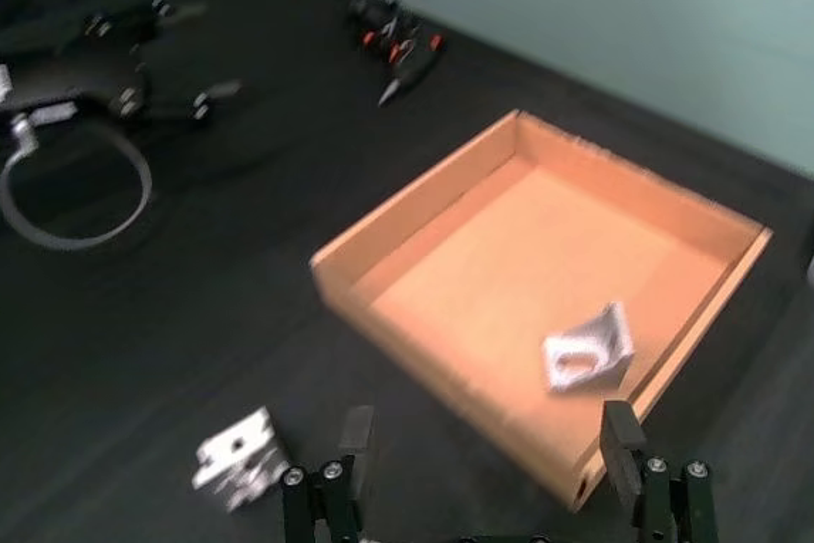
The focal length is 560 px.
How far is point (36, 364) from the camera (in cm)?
34.0
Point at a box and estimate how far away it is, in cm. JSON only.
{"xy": [534, 226], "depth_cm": 40.7}
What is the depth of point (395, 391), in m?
0.322
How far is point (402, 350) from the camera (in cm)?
31.9
